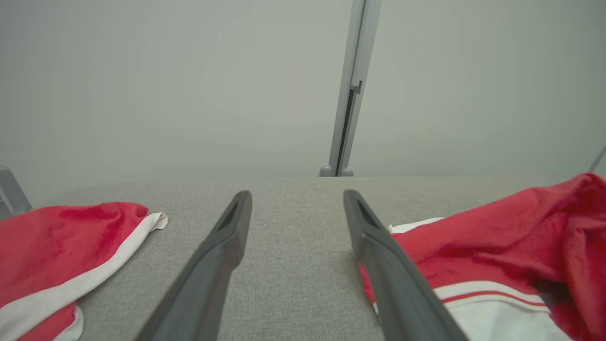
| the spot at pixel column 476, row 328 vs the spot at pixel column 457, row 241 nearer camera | spot at pixel column 476, row 328 |
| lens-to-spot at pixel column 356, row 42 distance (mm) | 594 |
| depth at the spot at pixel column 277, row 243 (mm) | 265 |
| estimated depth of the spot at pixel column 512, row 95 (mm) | 700 |
